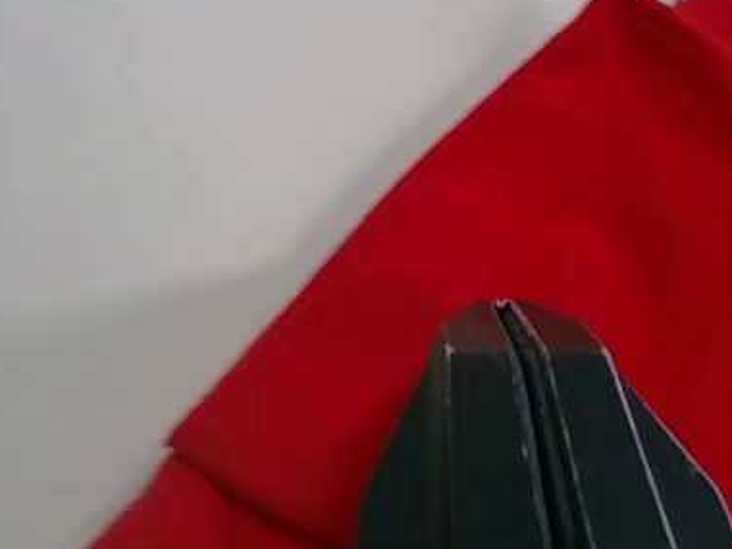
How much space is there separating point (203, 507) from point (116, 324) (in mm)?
33

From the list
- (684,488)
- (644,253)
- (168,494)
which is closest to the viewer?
(684,488)

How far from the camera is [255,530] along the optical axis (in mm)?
80

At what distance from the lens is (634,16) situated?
0.440 ft

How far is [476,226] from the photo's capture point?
0.358ft

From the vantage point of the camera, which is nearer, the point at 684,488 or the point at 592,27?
the point at 684,488

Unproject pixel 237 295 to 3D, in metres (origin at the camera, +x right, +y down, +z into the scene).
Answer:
(-0.018, 0.003, 0.110)

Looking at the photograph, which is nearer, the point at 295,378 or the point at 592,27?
the point at 295,378

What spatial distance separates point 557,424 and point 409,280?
0.041 metres

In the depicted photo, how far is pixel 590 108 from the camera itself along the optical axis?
0.411 ft

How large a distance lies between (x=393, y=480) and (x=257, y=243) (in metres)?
0.056

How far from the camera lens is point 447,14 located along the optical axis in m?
0.143

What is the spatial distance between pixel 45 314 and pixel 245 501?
0.040m

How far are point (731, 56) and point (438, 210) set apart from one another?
67 millimetres

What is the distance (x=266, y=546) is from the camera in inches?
3.12

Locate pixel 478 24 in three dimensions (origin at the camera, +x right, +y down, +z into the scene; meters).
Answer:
(0.022, -0.048, 0.144)

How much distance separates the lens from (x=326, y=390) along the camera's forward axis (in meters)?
0.091

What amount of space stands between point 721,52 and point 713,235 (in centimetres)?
3.6

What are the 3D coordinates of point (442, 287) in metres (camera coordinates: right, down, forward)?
(0.010, 0.002, 0.102)

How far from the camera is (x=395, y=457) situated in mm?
67

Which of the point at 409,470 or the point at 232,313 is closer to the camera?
the point at 409,470

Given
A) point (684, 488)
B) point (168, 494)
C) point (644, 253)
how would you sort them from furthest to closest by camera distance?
point (644, 253), point (168, 494), point (684, 488)

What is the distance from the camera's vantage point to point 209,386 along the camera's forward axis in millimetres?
102
